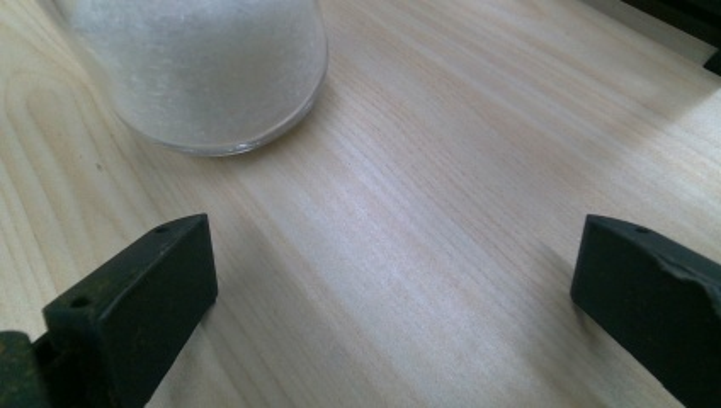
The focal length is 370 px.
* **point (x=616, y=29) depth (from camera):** 0.193 m
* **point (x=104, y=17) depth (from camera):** 0.102 m
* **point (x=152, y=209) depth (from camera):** 0.146 m
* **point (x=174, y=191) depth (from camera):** 0.149 m
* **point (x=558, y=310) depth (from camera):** 0.127 m
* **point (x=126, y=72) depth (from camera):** 0.114 m
